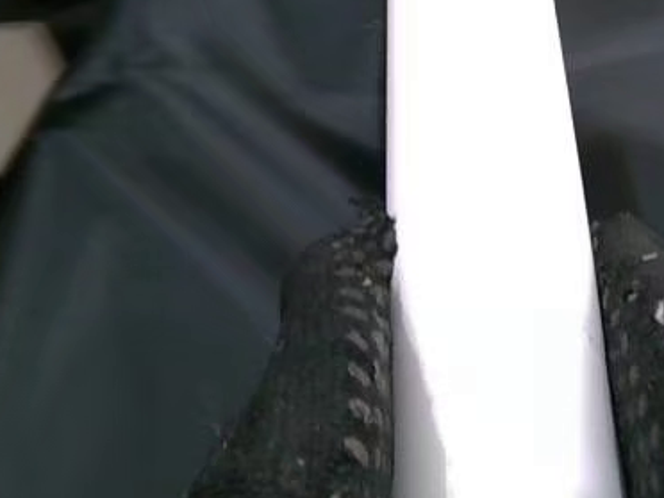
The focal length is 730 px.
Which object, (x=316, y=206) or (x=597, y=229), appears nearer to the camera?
(x=597, y=229)

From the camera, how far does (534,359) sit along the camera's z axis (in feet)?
0.27

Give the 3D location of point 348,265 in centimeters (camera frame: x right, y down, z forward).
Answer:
(0.2, 0.2, 8.7)

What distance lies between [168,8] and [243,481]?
0.464 ft

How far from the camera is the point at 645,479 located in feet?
0.22

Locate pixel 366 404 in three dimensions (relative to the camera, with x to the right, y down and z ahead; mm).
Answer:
(3, 14, 68)

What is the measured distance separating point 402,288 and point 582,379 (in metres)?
0.02

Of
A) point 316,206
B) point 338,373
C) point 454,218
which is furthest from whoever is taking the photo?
point 316,206

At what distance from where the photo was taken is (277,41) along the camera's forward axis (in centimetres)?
16.4

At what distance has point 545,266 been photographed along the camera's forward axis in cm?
9.0

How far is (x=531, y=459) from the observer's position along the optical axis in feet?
0.25

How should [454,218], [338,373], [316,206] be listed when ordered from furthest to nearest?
[316,206]
[454,218]
[338,373]

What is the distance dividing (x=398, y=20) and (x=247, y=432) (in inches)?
3.18

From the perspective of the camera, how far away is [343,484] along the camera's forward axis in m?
0.06

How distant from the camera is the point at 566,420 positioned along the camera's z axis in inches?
3.07

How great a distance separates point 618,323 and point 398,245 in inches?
1.17

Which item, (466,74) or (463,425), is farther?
(466,74)

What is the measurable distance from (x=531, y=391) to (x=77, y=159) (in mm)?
112

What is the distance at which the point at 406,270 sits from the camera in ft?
0.30

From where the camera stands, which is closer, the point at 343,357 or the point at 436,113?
the point at 343,357

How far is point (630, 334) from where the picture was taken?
0.07 metres

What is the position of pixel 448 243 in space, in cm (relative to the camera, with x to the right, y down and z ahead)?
(1.5, -0.1, 9.3)

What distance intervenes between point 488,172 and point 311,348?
42mm
